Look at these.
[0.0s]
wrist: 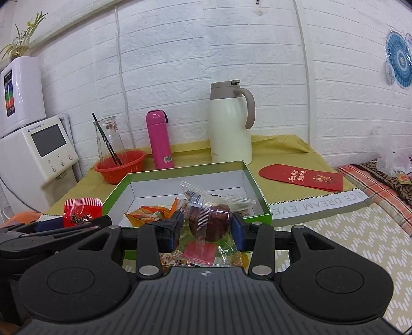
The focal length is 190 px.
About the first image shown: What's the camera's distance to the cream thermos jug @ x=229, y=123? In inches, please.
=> roughly 20.8 inches
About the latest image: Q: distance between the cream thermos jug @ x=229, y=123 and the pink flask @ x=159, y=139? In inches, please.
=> roughly 8.6 inches
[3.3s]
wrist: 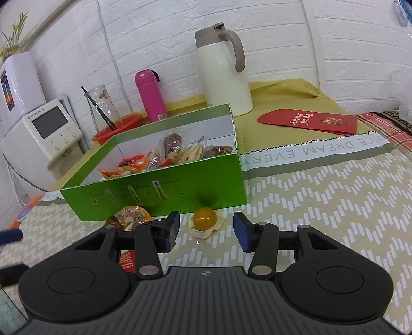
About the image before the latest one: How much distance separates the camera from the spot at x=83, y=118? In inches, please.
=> roughly 25.0 inches
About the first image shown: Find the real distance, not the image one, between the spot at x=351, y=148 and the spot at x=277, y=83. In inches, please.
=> roughly 17.2 inches
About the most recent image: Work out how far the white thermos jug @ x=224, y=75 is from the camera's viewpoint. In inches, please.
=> roughly 17.5 inches
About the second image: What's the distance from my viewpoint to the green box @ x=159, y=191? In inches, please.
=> roughly 8.3 inches
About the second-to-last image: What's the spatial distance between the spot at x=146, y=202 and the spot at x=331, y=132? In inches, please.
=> roughly 27.5 inches
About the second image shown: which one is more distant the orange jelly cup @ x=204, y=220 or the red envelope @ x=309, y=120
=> the red envelope
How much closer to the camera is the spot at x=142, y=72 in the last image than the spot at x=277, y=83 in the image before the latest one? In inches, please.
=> 3.5 inches
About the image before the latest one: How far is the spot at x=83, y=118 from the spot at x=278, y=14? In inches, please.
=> roughly 32.8 inches
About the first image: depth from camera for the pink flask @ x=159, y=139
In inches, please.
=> roughly 22.9 inches
